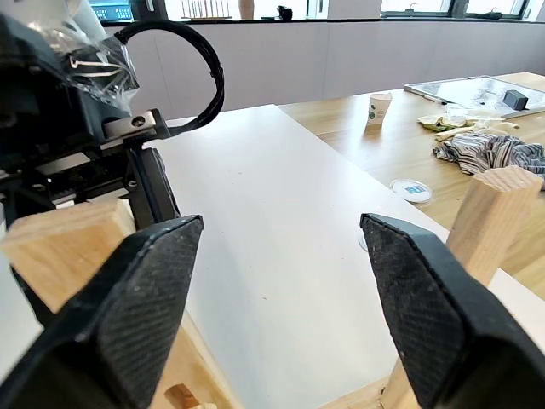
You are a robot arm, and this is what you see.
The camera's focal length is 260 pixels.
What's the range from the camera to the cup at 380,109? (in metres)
0.761
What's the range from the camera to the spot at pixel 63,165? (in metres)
0.122
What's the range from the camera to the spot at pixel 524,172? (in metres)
0.105
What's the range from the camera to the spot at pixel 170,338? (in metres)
0.077
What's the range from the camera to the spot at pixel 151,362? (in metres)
0.066
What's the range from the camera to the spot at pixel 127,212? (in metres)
0.095
